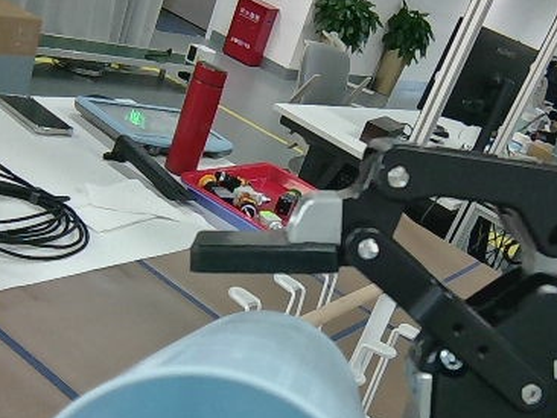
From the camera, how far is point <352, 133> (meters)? About 2.350 m from the camera.
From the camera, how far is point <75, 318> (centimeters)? It's about 74.6 cm away.
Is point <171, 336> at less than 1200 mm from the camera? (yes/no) yes
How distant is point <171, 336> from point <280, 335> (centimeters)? roughly 61.9 cm
